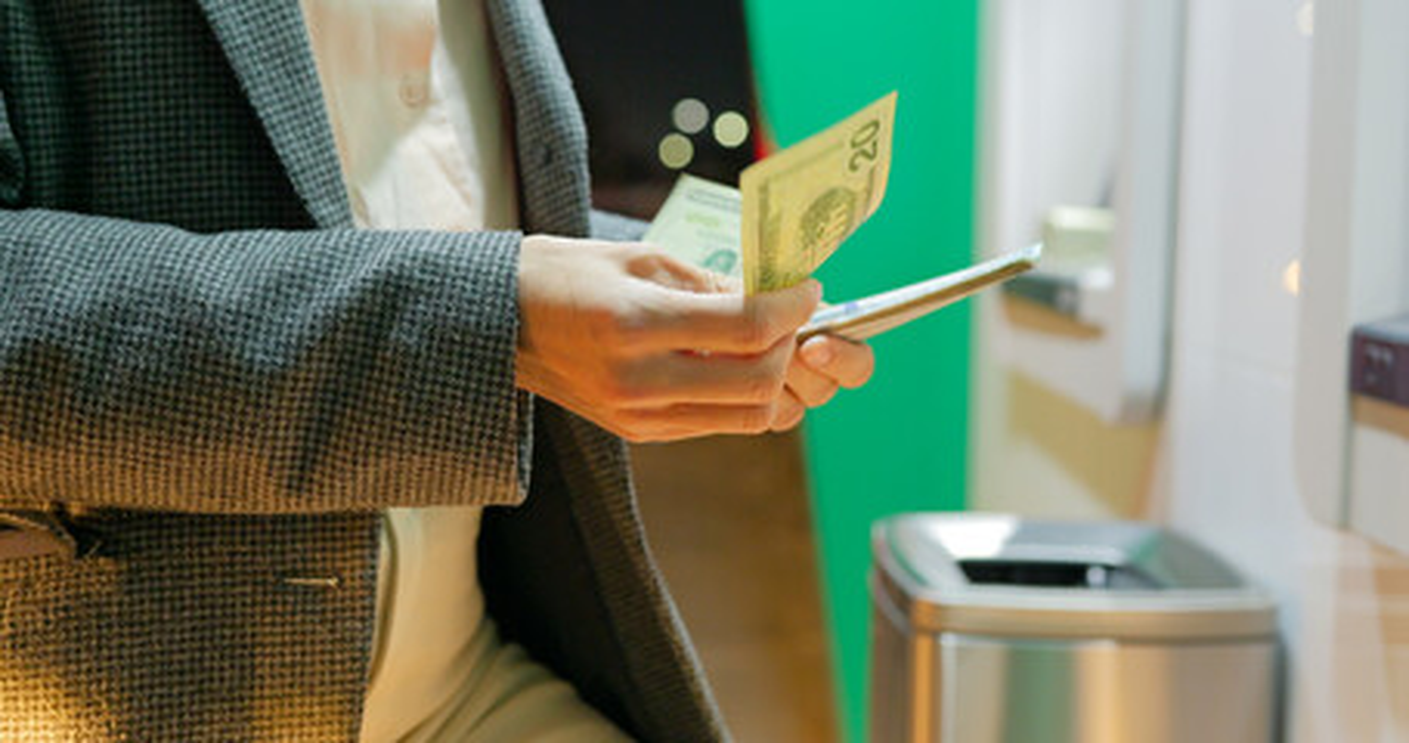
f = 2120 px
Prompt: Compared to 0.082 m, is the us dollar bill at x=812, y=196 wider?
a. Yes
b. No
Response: b. No

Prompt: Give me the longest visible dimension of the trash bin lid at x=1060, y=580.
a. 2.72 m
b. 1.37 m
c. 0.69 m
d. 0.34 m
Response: d. 0.34 m

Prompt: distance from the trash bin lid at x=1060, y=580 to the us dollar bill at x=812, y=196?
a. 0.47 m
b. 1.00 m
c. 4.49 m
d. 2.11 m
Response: b. 1.00 m

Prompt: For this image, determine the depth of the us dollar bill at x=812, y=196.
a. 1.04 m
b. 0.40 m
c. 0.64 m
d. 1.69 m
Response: a. 1.04 m

